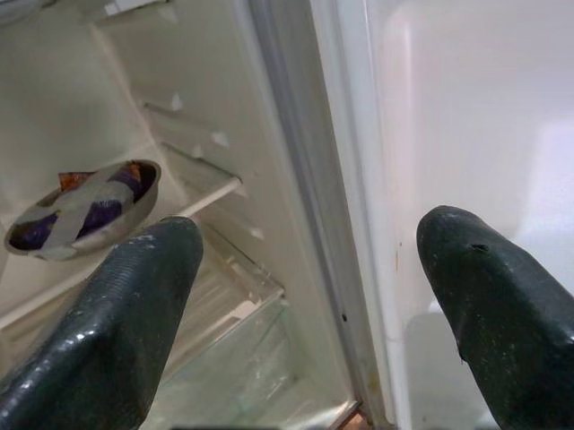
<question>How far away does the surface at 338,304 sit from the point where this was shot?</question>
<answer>15.9 inches or so.</answer>
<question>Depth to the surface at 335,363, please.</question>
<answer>Close to 20.4 inches.</answer>
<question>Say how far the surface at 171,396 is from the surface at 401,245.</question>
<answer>Around 14.9 inches, point to point.</answer>
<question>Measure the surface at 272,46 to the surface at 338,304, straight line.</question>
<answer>I'd say 10.7 inches.</answer>
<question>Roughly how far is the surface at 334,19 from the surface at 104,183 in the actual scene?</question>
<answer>~13.4 inches</answer>
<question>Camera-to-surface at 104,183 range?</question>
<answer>It's 15.8 inches away.</answer>
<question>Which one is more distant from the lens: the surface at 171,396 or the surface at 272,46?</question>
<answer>Looks like the surface at 171,396.</answer>
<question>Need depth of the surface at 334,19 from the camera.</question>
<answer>The surface at 334,19 sits about 5.6 inches away.</answer>
